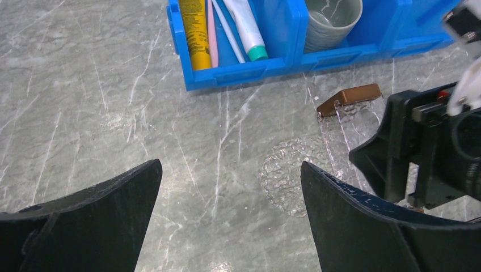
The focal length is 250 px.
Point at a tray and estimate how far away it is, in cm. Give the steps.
Position in the image: (287, 175)
Endpoints: (273, 205), (316, 135)
Span in pixels = √((316 - 273)² + (205 - 135)²) = 82 px
Actual span ≈ 12.8 cm
Depth = focal length · actual span / span in pixels = 250 · 12.8 / 82 = 39.0 cm
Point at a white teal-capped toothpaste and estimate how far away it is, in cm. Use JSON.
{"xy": [246, 28], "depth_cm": 37.2}
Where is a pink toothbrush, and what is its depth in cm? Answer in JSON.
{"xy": [212, 32], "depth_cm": 38.6}
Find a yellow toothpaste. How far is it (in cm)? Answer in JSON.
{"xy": [194, 32], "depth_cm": 36.5}
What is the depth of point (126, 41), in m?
0.38
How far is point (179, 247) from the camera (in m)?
0.33
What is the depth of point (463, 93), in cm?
15.7
